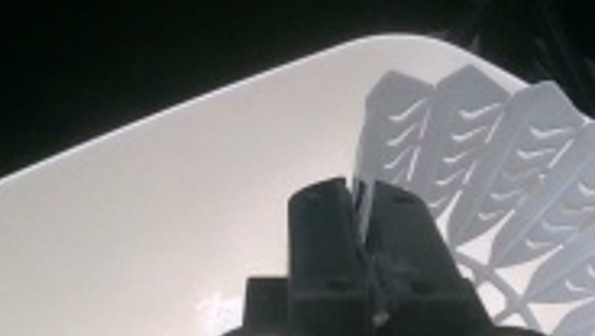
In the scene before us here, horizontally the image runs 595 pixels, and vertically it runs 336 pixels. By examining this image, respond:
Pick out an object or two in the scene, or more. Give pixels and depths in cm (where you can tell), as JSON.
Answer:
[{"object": "bin", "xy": [17, 253], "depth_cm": 27.3}, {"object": "shuttlecock", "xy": [567, 205]}]

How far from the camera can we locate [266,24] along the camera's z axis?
1.40 meters

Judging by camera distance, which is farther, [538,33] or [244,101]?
[538,33]

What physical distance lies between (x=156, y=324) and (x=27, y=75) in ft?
3.28

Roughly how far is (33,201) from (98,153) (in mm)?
31

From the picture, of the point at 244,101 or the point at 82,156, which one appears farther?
the point at 244,101

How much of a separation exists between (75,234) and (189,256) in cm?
6.0

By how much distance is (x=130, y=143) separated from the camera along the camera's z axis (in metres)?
0.28

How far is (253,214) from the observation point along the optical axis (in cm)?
33.8

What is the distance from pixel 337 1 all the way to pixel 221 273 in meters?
1.18

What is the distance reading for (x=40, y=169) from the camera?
0.858 ft

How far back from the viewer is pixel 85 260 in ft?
0.96

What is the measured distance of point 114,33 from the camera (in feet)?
4.12

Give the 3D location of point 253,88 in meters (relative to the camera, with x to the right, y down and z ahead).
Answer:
(-0.019, -0.033, 0.301)

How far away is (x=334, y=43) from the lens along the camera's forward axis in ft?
4.95

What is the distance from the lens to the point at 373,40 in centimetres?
32.0

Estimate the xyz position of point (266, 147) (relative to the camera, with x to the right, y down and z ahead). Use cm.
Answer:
(-1.4, -0.9, 32.1)

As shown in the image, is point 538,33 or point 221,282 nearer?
point 221,282
